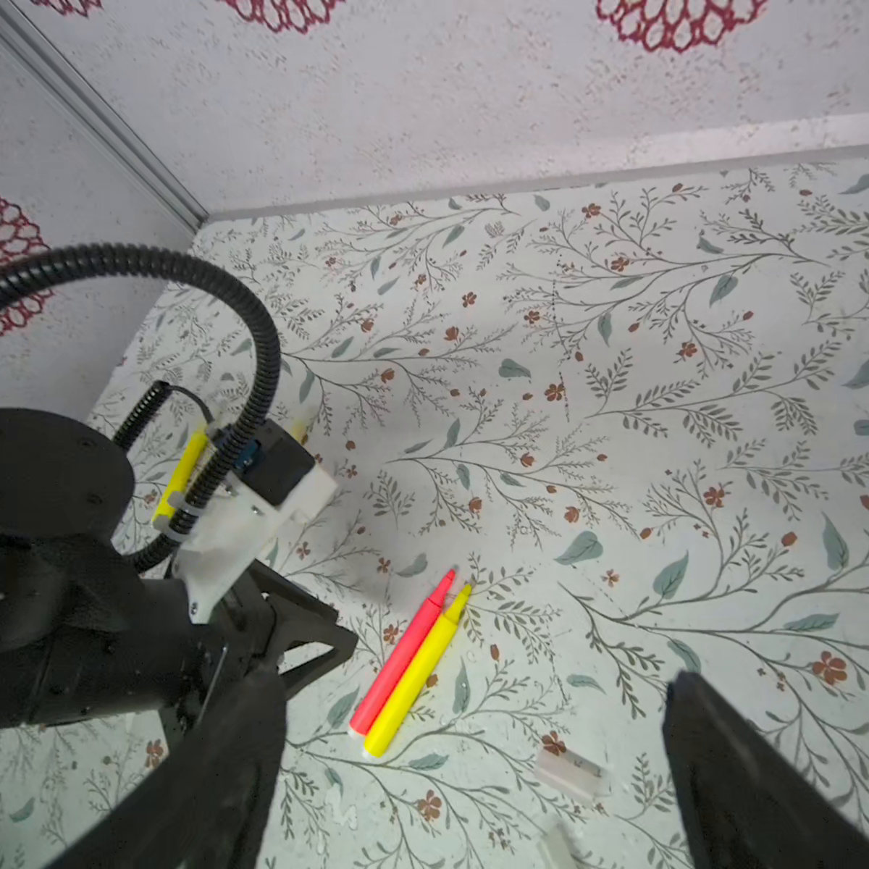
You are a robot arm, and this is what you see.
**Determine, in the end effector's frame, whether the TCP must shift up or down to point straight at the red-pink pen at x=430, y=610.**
down

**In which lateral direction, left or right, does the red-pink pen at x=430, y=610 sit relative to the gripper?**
left

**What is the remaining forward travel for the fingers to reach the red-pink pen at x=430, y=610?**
0.196 m

